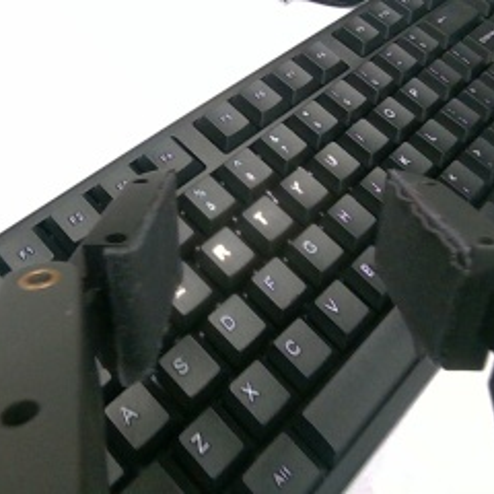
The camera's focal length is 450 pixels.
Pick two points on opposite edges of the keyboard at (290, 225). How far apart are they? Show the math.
Real size ≈ 13.0 cm
Opposite edges: (210, 99), (406, 406)
Apparent size = √((406 - 210)² + (406 - 99)²) = 364 px
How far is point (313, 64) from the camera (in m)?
0.19
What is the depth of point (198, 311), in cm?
13.7
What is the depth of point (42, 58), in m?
0.20
